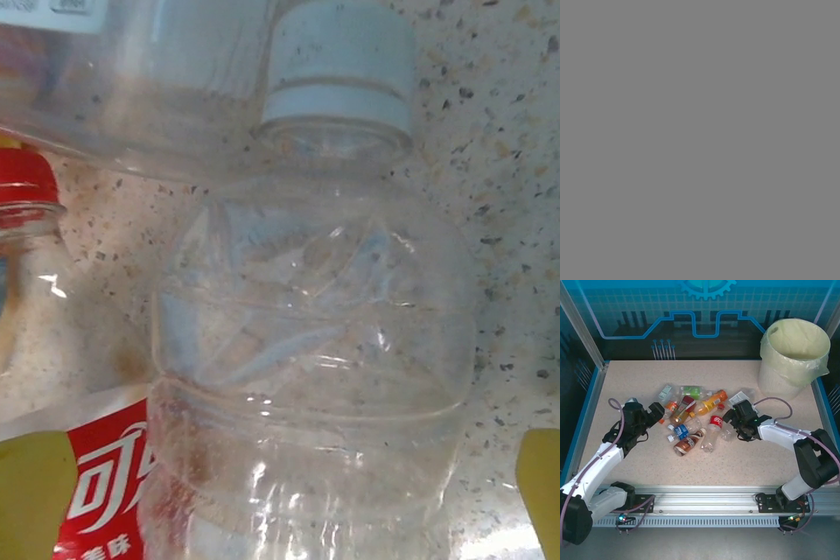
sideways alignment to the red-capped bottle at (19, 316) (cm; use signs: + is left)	11.4
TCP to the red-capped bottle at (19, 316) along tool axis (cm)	9.5
